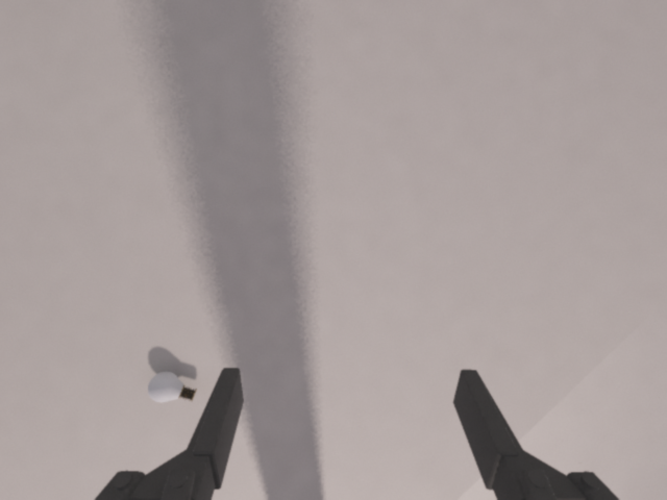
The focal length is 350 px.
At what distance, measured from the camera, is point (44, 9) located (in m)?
0.196

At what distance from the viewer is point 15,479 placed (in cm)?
36.3

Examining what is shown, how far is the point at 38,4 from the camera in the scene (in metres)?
0.195

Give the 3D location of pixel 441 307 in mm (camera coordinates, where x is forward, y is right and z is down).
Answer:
(294, 91, 49)

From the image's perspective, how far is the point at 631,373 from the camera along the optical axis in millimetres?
1193

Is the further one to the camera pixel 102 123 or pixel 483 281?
pixel 483 281

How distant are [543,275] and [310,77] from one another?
236 millimetres

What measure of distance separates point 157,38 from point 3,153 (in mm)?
130

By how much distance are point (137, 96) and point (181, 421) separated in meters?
0.289

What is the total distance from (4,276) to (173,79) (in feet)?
0.664

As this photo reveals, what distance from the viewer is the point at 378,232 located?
26.2 centimetres

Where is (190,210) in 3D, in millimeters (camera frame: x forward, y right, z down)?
(249, -102, -28)

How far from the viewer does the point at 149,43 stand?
0.205 metres

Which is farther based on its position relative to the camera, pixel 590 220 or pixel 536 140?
pixel 590 220

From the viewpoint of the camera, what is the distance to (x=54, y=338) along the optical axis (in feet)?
0.952

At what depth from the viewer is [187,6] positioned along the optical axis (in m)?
0.198

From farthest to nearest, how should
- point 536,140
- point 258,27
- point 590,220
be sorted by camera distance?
1. point 590,220
2. point 536,140
3. point 258,27
